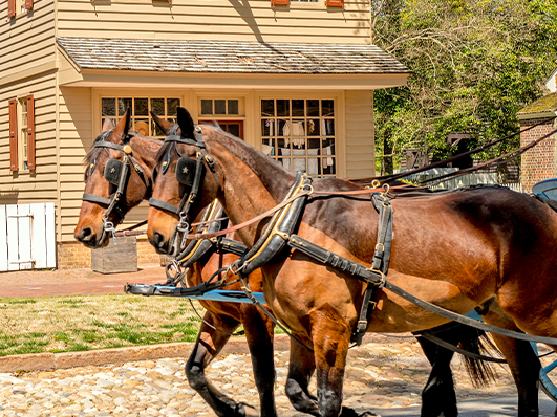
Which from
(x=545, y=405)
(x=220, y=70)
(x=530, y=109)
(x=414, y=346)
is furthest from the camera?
(x=530, y=109)

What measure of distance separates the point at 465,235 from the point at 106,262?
1290 centimetres

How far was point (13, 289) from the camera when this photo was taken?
16345 millimetres

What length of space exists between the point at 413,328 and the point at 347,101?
1621 centimetres

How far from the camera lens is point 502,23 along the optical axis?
1253 inches

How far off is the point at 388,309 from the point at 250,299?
708 mm

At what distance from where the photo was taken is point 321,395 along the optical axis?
595cm

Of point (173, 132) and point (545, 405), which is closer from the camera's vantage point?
point (173, 132)

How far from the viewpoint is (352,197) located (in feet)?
20.9

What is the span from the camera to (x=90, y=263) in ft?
66.6

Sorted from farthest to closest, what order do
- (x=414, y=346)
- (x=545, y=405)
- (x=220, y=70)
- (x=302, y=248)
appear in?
(x=220, y=70) > (x=414, y=346) > (x=545, y=405) > (x=302, y=248)

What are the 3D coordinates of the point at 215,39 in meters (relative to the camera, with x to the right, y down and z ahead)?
(-1.14, -3.04, 21.60)

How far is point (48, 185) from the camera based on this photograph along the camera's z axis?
20665mm

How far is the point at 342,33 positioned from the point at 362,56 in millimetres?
818

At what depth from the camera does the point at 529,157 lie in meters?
31.7

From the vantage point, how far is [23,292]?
15.8 metres

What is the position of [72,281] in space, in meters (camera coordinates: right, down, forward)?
(-3.03, 1.08, 17.55)

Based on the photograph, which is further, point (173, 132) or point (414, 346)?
point (414, 346)

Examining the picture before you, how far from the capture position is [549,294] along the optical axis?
21.8 feet

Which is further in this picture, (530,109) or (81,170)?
(530,109)

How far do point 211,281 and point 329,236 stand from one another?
0.68 meters

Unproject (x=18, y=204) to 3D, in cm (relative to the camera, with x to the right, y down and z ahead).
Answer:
(-430, -6, 1956)

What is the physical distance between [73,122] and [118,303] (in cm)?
762
